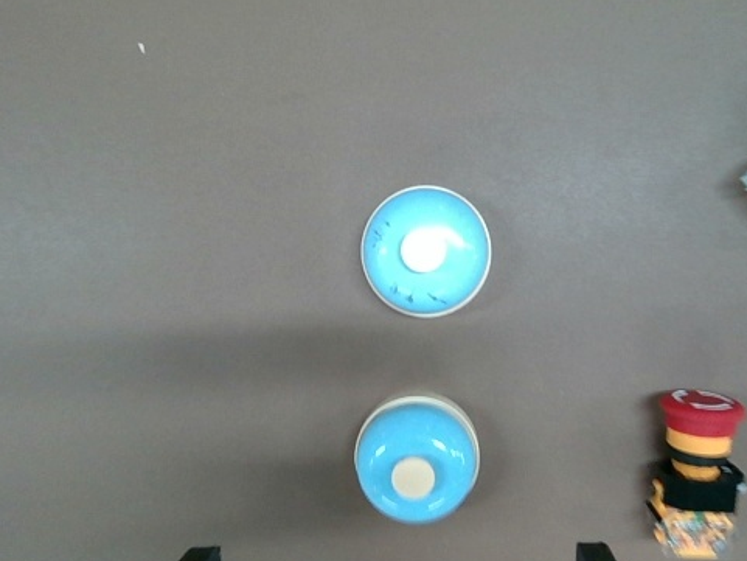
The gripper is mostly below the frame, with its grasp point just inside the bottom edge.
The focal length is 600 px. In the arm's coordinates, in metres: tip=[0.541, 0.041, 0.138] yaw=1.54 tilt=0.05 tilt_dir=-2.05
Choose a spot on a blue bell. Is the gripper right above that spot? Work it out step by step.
Blue bell: pixel (415, 460)
Where the gripper would land: (423, 440)
Gap right in the picture ≈ -0.004 m
Gap up in the picture ≈ -0.009 m
Picture right, in the arm's axes = (cos(yaw), sin(yaw)) = (cos(1.54), sin(1.54)) = (0.031, 1.000)
Picture up, in the arm's axes = (-sin(yaw), cos(yaw)) = (-1.000, 0.031)
Move = gap right * picture right + gap up * picture up = -0.004 * (0.031, 1.000) + (-0.009) * (-1.000, 0.031) = (0.009, -0.004) m
Target = tip + move = (0.541, 0.041) + (0.009, -0.004) = (0.550, 0.037) m
Distance to move = sqrt(0.009^2 + (-0.004)^2) = 0.010 m
Lined up (within 0.02 m)? 0.010 < 0.02, so yes
